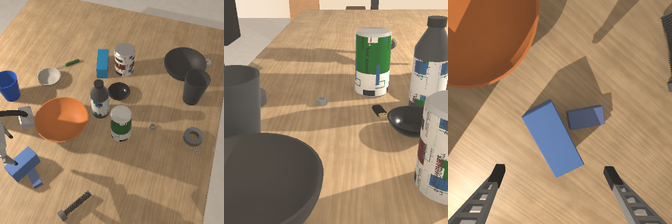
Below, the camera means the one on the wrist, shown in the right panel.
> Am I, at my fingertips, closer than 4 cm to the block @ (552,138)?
No
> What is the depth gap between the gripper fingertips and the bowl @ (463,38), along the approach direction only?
13.5 cm
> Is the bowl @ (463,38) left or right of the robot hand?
Left
